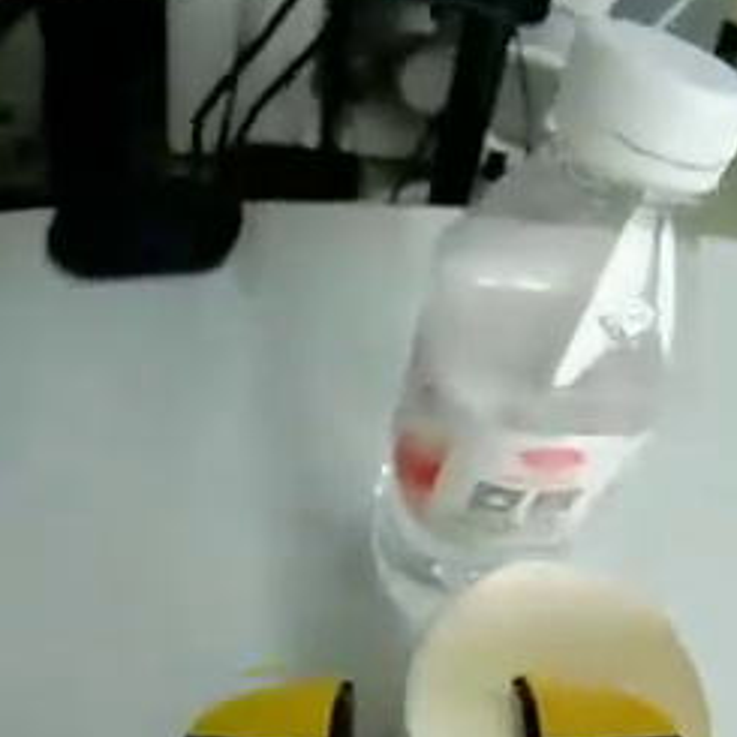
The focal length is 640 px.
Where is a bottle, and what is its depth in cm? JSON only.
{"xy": [545, 335], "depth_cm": 11.0}
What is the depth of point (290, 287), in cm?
29.2
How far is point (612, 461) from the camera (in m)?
0.13
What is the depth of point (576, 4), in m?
1.40
